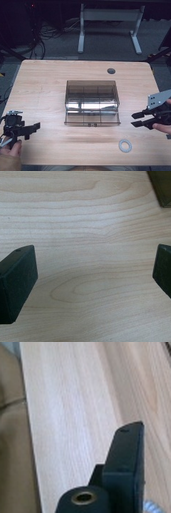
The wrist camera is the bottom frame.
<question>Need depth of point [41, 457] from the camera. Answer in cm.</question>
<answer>About 30.3 centimetres</answer>
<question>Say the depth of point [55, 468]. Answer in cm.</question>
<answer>About 29.5 centimetres</answer>
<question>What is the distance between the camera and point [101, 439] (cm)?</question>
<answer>About 29.3 centimetres</answer>
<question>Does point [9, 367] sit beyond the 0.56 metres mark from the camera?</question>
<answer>No</answer>
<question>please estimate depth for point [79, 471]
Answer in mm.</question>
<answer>About 287 millimetres</answer>
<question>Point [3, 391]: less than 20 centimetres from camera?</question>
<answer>No</answer>
